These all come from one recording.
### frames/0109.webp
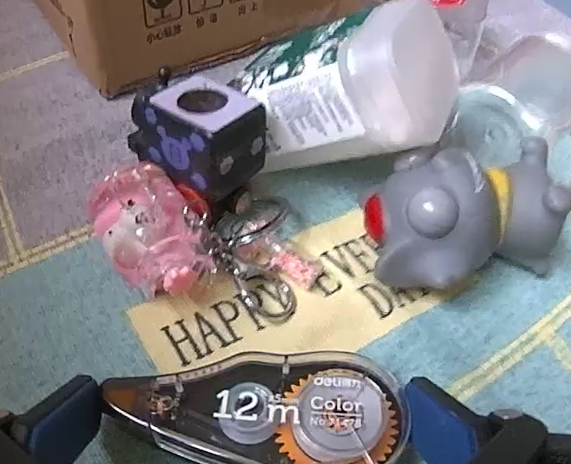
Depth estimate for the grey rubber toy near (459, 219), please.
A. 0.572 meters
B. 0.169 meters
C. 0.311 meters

B

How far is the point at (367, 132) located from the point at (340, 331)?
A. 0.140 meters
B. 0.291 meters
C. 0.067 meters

C

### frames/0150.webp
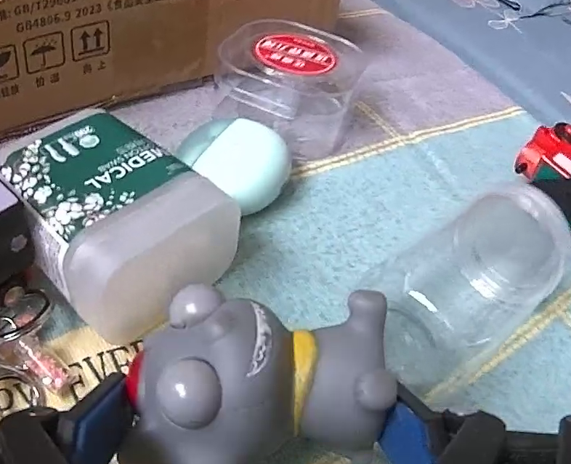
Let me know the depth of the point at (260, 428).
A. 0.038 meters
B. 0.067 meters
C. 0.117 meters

C

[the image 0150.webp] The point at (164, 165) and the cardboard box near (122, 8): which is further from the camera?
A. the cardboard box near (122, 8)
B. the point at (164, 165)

A

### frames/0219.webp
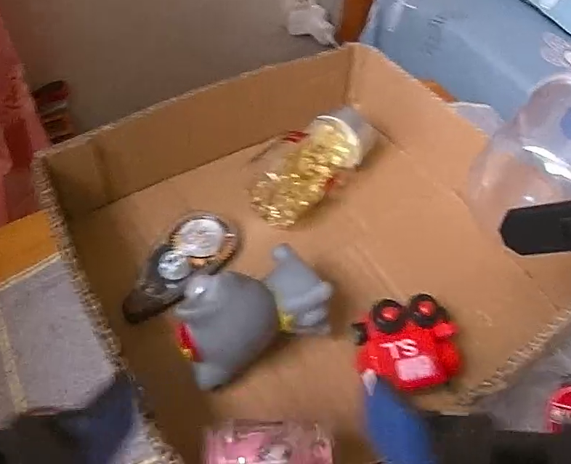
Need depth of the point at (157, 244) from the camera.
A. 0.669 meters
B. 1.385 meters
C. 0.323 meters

C

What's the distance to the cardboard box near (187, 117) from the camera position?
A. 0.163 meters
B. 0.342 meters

B

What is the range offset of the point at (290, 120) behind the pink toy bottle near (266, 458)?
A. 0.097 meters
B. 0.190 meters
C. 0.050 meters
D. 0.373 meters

B

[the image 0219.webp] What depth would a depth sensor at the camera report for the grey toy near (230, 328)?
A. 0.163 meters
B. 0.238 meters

B

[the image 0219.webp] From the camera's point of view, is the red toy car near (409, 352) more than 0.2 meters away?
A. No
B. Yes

B

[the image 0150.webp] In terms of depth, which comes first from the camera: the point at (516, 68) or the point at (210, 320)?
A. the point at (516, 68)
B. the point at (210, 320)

B

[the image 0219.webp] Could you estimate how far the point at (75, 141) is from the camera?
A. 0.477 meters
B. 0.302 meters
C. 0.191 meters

B

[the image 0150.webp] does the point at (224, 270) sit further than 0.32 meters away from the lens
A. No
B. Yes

A

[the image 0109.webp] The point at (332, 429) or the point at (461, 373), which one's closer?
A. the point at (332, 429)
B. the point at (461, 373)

A

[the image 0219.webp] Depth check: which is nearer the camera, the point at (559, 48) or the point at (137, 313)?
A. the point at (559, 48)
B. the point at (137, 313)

B

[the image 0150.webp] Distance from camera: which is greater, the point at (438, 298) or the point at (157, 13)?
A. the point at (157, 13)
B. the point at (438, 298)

A

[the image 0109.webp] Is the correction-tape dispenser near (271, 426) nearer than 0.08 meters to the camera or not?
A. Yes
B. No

B

